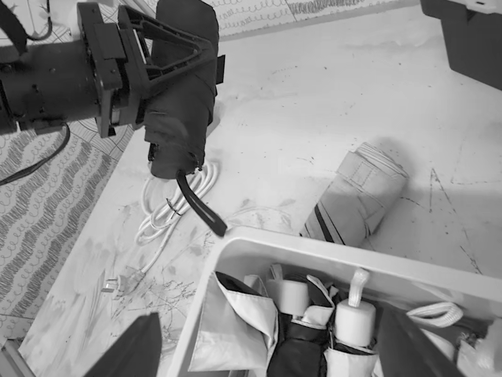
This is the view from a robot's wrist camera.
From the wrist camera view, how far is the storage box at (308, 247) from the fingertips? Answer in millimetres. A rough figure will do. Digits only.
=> 153
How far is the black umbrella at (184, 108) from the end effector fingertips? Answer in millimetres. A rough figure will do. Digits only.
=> 205
